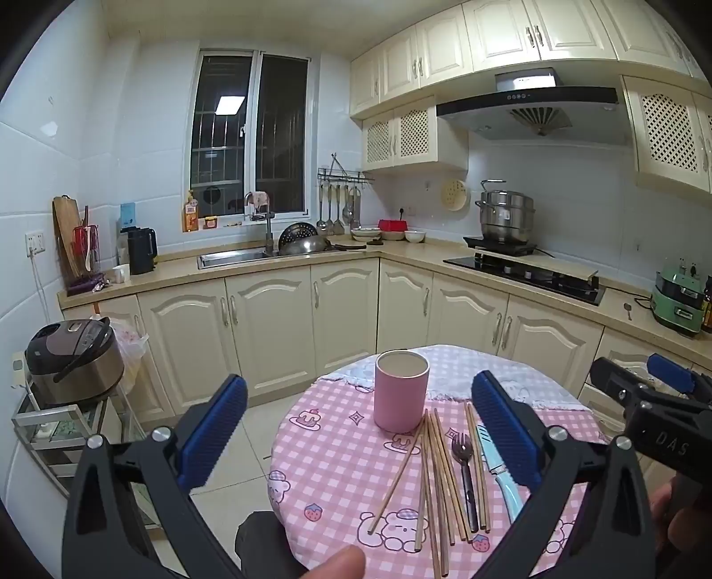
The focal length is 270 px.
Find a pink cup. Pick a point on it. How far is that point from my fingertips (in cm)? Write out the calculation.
Where the fingertips would meet: at (358, 369), depth ≈ 13.1 cm
Pink cup: at (391, 411), depth ≈ 38.3 cm
Forward = object depth − fingertip depth = 38.3 − 13.1 = 25.2 cm
Right of the fingertips ≈ 4.9 cm
Down from the fingertips ≈ 13.4 cm
Total distance = √(forward² + right² + down²) = √(25.2² + 4.9² + 13.4²) = 29.0 cm
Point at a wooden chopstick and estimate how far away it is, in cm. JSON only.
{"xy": [382, 509], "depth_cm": 25.6}
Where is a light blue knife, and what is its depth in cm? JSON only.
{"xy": [495, 465], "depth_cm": 30.4}
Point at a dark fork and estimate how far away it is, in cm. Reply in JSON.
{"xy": [461, 443], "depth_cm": 35.8}
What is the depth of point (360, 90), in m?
1.615
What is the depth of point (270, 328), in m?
1.319
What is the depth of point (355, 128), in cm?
185.1
